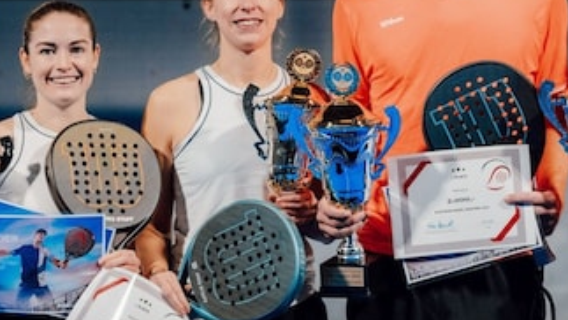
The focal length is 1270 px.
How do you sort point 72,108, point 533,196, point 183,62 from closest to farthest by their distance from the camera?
point 533,196
point 72,108
point 183,62

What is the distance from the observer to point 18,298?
321cm

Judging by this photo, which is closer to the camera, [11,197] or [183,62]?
[11,197]

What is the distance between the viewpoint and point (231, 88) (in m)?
3.48

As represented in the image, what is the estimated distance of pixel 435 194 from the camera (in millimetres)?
3020

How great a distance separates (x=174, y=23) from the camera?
8409mm

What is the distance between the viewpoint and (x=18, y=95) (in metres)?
8.43

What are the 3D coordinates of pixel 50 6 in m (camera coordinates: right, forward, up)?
(-0.66, 3.61, 0.43)

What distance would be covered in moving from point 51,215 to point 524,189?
1.16 metres

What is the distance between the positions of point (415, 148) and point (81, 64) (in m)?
0.99

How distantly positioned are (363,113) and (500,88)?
0.33 metres

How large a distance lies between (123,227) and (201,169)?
0.30 m

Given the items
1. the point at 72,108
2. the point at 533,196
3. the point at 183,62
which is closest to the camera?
the point at 533,196

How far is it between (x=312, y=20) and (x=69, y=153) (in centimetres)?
517

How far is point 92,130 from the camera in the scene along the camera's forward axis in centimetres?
326

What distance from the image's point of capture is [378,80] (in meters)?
3.17

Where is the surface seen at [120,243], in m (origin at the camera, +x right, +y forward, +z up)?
(-0.41, 3.24, -0.21)

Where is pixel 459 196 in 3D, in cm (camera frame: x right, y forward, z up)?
(42, 301, -9)

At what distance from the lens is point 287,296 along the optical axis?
9.75 ft

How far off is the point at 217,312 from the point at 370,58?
733 mm

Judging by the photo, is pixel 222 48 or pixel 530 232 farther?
pixel 222 48

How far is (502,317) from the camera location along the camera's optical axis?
3005 mm

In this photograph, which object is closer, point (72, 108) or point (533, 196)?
point (533, 196)
